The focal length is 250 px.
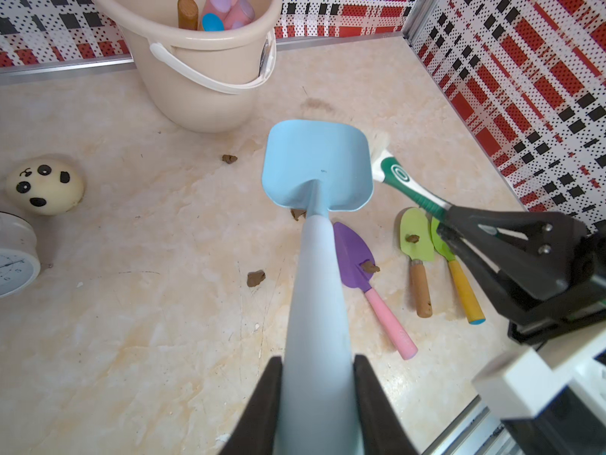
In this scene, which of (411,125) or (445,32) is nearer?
(411,125)

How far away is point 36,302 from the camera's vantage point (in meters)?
0.317

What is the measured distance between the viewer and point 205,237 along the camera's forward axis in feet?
1.256

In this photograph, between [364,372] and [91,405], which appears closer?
[364,372]

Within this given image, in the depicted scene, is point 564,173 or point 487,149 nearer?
point 564,173

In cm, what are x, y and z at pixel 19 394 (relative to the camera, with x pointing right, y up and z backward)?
(-29.9, -16.5, -28.8)

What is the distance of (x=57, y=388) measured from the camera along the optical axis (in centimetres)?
29.5

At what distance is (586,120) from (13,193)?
0.925 metres

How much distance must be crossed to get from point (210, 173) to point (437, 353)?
45.3 cm

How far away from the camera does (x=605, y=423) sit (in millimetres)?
114

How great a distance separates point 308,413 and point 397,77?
0.707m

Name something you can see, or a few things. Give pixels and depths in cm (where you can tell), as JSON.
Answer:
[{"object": "pale blue trowel", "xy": [317, 166], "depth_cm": 17.5}, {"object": "table", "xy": [125, 315], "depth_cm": 33.1}, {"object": "purple trowel", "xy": [351, 251], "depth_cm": 42.1}, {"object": "bucket", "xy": [200, 90]}]

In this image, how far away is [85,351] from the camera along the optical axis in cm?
31.1

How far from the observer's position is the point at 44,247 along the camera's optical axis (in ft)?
1.107

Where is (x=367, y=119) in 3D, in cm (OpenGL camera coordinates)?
(13.9, 21.6, -53.8)

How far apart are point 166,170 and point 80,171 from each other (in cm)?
10.9

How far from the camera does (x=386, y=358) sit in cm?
38.0

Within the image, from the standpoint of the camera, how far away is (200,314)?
1.142ft
